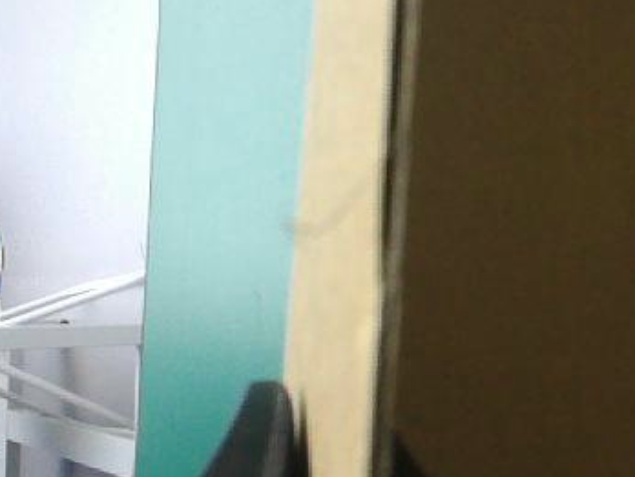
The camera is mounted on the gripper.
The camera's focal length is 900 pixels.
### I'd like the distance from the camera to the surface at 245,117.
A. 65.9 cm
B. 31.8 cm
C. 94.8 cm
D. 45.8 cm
D

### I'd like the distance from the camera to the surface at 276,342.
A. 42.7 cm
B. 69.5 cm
A

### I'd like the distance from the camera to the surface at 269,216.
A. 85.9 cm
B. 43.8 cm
B

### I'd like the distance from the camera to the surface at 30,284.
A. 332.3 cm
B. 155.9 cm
A

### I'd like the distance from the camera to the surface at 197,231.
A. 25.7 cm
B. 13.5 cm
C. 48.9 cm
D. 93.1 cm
C

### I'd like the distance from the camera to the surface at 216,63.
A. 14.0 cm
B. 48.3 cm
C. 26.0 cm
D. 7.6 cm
B

